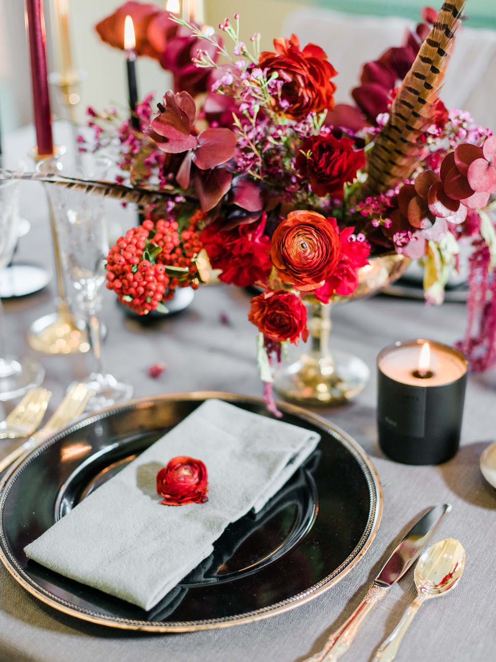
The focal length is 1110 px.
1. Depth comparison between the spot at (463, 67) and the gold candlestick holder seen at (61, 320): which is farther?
the spot at (463, 67)
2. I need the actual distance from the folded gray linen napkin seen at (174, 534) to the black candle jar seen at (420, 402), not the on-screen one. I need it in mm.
around 222 mm
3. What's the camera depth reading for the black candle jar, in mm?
around 872 mm
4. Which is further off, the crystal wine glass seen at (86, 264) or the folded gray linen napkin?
the crystal wine glass
